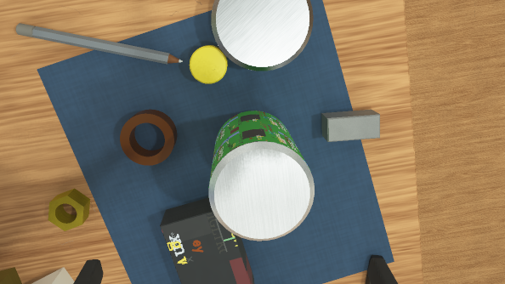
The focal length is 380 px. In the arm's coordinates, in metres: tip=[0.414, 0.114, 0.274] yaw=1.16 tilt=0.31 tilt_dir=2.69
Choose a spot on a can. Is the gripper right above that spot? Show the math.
Can: at (258, 178)
Going straight down, the gripper lands at: (233, 113)
Error right in the image ~ 0.017 m
Error up in the image ~ -0.021 m
Image right, in the arm's axes = (cos(yaw), sin(yaw)) = (cos(1.16), sin(1.16)) = (0.399, 0.917)
Image up, in the arm's axes = (-sin(yaw), cos(yaw)) = (-0.917, 0.399)
Move = error right * image right + error up * image up = 0.017 * (0.399, 0.917) + (-0.021) * (-0.917, 0.399) = (0.026, 0.007) m
Target = tip + move = (0.414, 0.114) + (0.026, 0.007) = (0.440, 0.121) m
Distance to move = sqrt(0.026**2 + 0.007**2) = 0.027 m
Lined up (within 0.02 m)? 0.027 >= 0.02, so no
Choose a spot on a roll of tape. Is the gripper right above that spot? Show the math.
Roll of tape: at (139, 150)
Going straight down, the gripper lands at: (233, 113)
Error right in the image ~ -0.088 m
Error up in the image ~ -0.033 m
Image right, in the arm's axes = (cos(yaw), sin(yaw)) = (cos(1.16), sin(1.16)) = (0.399, 0.917)
Image up, in the arm's axes = (-sin(yaw), cos(yaw)) = (-0.917, 0.399)
Move = error right * image right + error up * image up = -0.088 * (0.399, 0.917) + (-0.033) * (-0.917, 0.399) = (-0.005, -0.094) m
Target = tip + move = (0.414, 0.114) + (-0.005, -0.094) = (0.409, 0.020) m
Distance to move = sqrt((-0.005)**2 + (-0.094)**2) = 0.094 m
Lined up (within 0.02 m)? 0.094 >= 0.02, so no
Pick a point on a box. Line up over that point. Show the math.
Box: at (207, 257)
Going straight down, the gripper lands at: (233, 113)
Error right in the image ~ -0.025 m
Error up in the image ~ -0.130 m
Image right, in the arm's axes = (cos(yaw), sin(yaw)) = (cos(1.16), sin(1.16)) = (0.399, 0.917)
Image up, in the arm's axes = (-sin(yaw), cos(yaw)) = (-0.917, 0.399)
Move = error right * image right + error up * image up = -0.025 * (0.399, 0.917) + (-0.130) * (-0.917, 0.399) = (0.109, -0.075) m
Target = tip + move = (0.414, 0.114) + (0.109, -0.075) = (0.523, 0.039) m
Distance to move = sqrt(0.109**2 + (-0.075)**2) = 0.132 m
Lined up before moving (within 0.02 m)? 0.132 >= 0.02, so no
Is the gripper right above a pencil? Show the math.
Pencil: at (95, 43)
Going straight down, the gripper lands at: (233, 113)
Error right in the image ~ -0.122 m
Error up in the image ~ 0.066 m
Image right, in the arm's axes = (cos(yaw), sin(yaw)) = (cos(1.16), sin(1.16)) = (0.399, 0.917)
Image up, in the arm's axes = (-sin(yaw), cos(yaw)) = (-0.917, 0.399)
Move = error right * image right + error up * image up = -0.122 * (0.399, 0.917) + 0.066 * (-0.917, 0.399) = (-0.109, -0.086) m
Target = tip + move = (0.414, 0.114) + (-0.109, -0.086) = (0.305, 0.028) m
Distance to move = sqrt((-0.109)**2 + (-0.086)**2) = 0.139 m
Lined up (within 0.02 m)? 0.139 >= 0.02, so no
